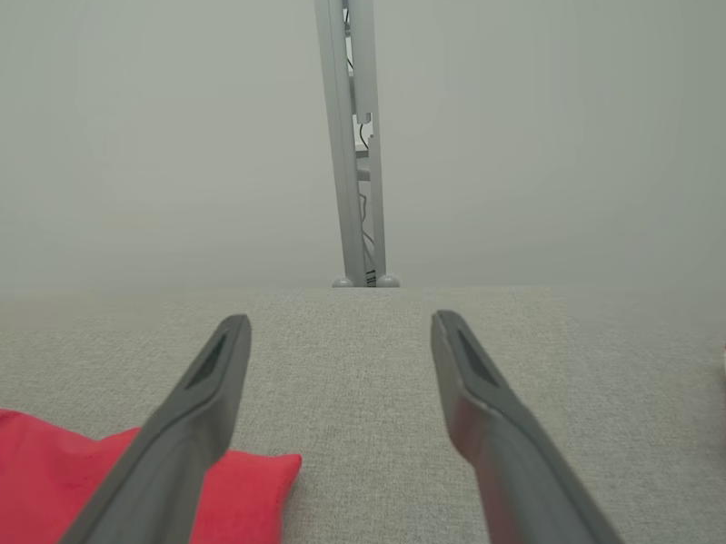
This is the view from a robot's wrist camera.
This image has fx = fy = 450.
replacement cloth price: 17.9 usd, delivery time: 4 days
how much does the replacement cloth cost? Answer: it costs 17.9 usd.
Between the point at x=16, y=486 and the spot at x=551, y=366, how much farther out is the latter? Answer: Estimated 11.5 centimetres.
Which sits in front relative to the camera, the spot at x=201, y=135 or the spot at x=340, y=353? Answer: The spot at x=340, y=353 is the nearer one.
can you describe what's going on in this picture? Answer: two grey gripper fingers reach out over a flat grey surface, with some plain red fabric lying at the lower left. behind it, an upright grey metal frame with wires running along it stands in front of a pale, plain background.
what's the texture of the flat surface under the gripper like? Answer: it has a fine, speckled, woven-looking texture.
